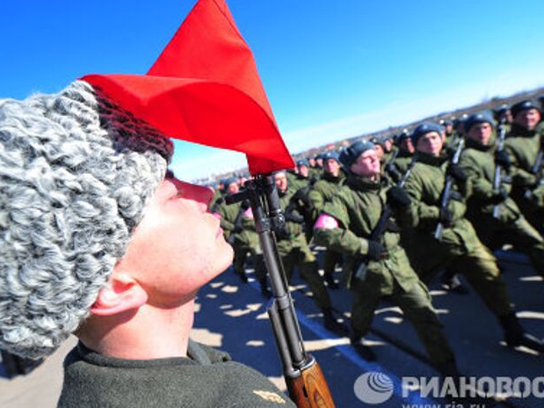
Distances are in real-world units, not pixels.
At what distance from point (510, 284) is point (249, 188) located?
5107 millimetres

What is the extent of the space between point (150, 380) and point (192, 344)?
0.40 metres

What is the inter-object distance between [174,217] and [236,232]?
6315 mm

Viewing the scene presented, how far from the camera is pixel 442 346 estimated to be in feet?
9.67

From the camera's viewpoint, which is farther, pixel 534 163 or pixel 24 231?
pixel 534 163

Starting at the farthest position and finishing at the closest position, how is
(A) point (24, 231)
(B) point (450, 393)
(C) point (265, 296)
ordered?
(C) point (265, 296) > (B) point (450, 393) > (A) point (24, 231)

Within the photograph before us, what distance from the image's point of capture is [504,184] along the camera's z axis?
4424mm

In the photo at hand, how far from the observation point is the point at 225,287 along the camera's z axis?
26.0 ft

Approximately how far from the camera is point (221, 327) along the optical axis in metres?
5.62

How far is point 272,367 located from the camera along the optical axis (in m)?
3.98

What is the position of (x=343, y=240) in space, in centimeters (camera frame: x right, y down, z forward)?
(79, 41, 345)

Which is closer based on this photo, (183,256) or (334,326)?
(183,256)

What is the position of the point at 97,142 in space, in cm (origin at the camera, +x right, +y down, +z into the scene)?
(-45, -16, 78)

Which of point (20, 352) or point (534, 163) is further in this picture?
point (534, 163)

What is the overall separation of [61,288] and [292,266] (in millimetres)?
4982

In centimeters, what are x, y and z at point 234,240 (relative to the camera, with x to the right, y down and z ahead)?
(-90, 86, 725)

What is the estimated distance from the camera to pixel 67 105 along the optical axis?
30.2 inches

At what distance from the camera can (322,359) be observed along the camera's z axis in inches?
154

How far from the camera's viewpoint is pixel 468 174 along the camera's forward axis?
4257mm

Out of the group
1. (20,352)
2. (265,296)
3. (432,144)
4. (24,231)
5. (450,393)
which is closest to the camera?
(24,231)

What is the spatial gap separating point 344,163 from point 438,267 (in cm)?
179

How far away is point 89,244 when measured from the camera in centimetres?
78

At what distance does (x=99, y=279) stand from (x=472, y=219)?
17.3 feet
